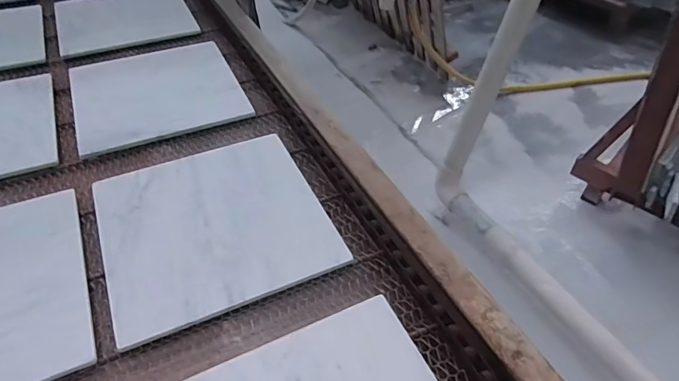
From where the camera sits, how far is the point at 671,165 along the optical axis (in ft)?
4.47

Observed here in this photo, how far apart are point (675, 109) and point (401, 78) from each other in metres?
1.19

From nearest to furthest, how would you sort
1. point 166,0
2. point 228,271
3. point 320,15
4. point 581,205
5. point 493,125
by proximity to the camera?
point 228,271 < point 166,0 < point 581,205 < point 493,125 < point 320,15

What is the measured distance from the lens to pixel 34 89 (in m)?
0.88

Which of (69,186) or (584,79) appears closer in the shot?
(69,186)

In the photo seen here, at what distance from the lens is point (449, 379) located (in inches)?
20.72

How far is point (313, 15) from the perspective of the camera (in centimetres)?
264.5

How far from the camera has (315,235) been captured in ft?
2.11

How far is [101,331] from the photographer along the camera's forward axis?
21.89 inches

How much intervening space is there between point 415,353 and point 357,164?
33.5 cm

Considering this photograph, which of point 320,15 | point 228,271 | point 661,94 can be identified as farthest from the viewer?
point 320,15

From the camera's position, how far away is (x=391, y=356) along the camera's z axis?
527 mm

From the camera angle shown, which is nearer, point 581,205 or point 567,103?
point 581,205

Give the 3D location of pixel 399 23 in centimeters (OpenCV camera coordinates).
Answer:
(30.3, -84.2, 234.2)

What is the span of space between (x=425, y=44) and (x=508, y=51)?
0.86 m

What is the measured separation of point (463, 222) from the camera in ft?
5.00

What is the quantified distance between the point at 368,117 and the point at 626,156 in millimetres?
1051

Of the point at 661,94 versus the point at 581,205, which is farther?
the point at 581,205

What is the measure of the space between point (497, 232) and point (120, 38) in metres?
1.17

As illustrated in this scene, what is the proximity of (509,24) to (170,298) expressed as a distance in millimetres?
1142

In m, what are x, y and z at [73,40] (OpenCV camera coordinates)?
(-0.595, -0.336, 1.041)

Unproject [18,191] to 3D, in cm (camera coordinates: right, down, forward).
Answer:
(-49.5, 0.2, 71.8)

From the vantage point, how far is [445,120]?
2.02 metres
